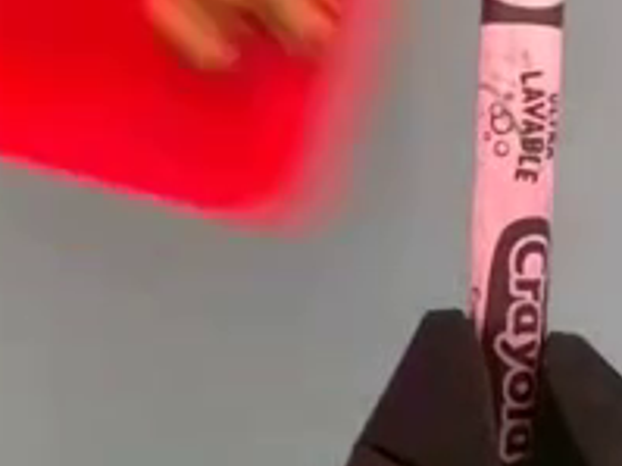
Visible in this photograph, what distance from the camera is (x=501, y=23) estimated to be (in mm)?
93

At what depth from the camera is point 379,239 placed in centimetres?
17.9

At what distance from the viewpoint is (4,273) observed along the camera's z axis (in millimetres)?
186

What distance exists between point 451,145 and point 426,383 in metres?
0.095

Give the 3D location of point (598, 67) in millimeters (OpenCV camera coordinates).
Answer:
(52, -30, 175)

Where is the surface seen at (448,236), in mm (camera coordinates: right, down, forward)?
(25, 1, 178)

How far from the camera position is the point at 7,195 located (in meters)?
0.186

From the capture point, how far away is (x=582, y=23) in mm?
176

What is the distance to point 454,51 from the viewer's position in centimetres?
17.8

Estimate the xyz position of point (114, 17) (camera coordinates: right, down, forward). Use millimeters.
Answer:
(-34, -38, 182)

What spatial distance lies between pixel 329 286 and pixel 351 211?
0.045ft

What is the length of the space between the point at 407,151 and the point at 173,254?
0.045m

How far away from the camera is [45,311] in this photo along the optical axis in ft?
0.608

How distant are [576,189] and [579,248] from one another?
0.011 meters

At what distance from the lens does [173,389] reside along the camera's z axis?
7.19 inches

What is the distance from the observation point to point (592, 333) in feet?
0.574
